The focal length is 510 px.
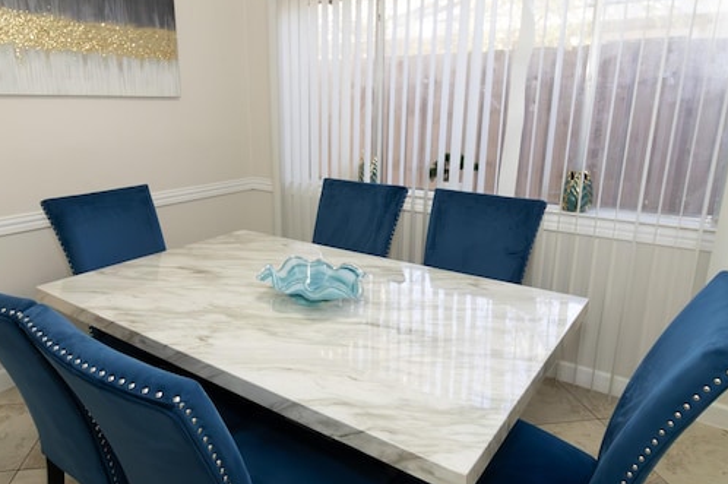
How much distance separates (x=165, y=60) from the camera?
2.94 meters

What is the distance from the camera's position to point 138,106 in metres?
2.84

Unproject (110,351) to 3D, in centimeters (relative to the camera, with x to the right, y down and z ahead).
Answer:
(-43, 19, 84)

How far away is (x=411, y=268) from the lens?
6.67 feet

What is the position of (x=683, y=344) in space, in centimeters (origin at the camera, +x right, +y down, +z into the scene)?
(67, 21, 111)

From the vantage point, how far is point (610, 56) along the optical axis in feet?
7.41

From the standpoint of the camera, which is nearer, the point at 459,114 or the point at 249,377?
the point at 249,377

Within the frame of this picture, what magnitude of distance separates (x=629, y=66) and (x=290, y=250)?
5.37ft

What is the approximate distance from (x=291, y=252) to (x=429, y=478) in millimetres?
1410

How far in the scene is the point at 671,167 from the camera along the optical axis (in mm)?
2241

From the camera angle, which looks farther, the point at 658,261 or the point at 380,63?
the point at 380,63

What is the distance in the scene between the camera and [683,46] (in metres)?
2.13

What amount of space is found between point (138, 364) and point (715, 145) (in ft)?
7.53

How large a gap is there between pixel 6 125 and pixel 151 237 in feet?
2.78

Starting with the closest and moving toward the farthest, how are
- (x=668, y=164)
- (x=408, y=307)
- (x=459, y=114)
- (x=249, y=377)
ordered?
(x=249, y=377) → (x=408, y=307) → (x=668, y=164) → (x=459, y=114)

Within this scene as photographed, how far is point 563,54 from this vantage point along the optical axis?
2.35 metres

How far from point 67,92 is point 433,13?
1896mm

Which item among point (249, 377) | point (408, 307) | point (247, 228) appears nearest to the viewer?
point (249, 377)

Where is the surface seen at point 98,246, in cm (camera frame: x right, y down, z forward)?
(-115, 2, 213)

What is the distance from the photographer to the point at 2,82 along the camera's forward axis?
2.23 meters

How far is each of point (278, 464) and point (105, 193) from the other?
5.07 feet

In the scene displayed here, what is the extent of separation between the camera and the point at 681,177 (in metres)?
2.23
